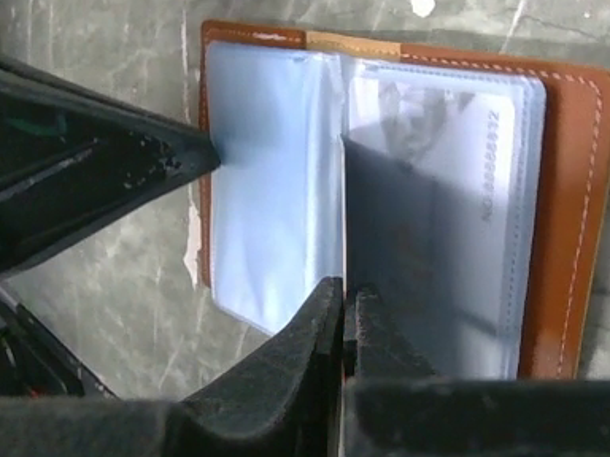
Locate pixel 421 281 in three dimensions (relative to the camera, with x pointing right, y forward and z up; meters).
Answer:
(0.030, 0.161, -0.014)

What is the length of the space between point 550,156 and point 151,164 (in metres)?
0.135

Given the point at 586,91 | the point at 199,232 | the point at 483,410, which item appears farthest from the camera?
the point at 199,232

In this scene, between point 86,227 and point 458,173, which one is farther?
point 86,227

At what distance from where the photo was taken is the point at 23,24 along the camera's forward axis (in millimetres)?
372

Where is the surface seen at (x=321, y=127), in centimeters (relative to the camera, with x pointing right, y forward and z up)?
(0.5, 18.1, 2.9)

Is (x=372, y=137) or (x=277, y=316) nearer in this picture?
(x=372, y=137)

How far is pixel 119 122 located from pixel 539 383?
0.628 feet

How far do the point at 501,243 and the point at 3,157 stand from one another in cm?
14.8

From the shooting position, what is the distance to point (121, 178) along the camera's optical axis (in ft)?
0.700

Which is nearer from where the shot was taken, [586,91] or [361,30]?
[586,91]

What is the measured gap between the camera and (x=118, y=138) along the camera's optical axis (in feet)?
0.684

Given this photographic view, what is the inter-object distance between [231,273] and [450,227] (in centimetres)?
10.0

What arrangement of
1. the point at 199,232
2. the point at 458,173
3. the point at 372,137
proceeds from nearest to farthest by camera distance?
the point at 458,173, the point at 372,137, the point at 199,232

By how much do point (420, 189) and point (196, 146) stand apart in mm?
93

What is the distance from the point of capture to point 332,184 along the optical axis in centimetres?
18.3

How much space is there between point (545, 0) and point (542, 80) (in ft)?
0.059

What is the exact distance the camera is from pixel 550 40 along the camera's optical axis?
131mm

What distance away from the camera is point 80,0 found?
0.309 metres

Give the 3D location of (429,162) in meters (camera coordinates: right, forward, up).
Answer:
(0.031, 0.152, 0.016)

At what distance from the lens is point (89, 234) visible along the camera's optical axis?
21.2cm

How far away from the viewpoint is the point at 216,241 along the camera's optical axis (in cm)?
23.2

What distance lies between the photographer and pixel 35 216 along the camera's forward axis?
205 mm
